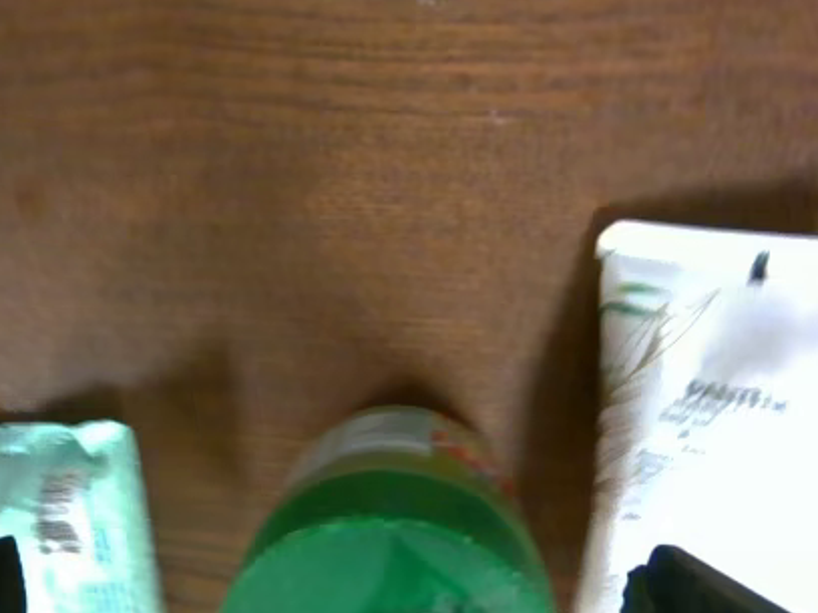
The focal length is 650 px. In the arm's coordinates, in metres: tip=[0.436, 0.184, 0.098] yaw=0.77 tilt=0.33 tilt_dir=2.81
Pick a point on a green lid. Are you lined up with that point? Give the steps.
Green lid: pixel (388, 605)
Where the gripper would land: (335, 513)
Gap right in the image ≈ 0.011 m
Gap up in the image ≈ -0.015 m
Image right, in the arm's axes = (cos(yaw), sin(yaw)) = (cos(0.77), sin(0.77)) = (0.718, 0.696)
Image up, in the arm's axes = (-sin(yaw), cos(yaw)) = (-0.696, 0.718)
Move = gap right × image right + gap up × image up = 0.011 × (0.718, 0.696) + (-0.015) × (-0.696, 0.718) = (0.018, -0.003) m
Goal = tip + move = (0.436, 0.184) + (0.018, -0.003) = (0.454, 0.181) m
Length of the move = √(0.018² + (-0.003)²) = 0.018 m
Lined up (within 0.02 m)? 0.018 < 0.02, so yes
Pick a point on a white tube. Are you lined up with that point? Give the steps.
White tube: pixel (772, 332)
Where the gripper would land: (335, 513)
Gap right in the image ≈ 0.097 m
Gap up in the image ≈ 0.030 m
Image right, in the arm's axes = (cos(yaw), sin(yaw)) = (cos(0.77), sin(0.77)) = (0.718, 0.696)
Image up, in the arm's axes = (-sin(yaw), cos(yaw)) = (-0.696, 0.718)
Move = gap right × image right + gap up × image up = 0.097 × (0.718, 0.696) + 0.030 × (-0.696, 0.718) = (0.049, 0.089) m
Goal = tip + move = (0.436, 0.184) + (0.049, 0.089) = (0.485, 0.273) m
Length of the move = √(0.049² + 0.089²) = 0.102 m
Lined up (within 0.02 m)? 0.102 ≥ 0.02, so no
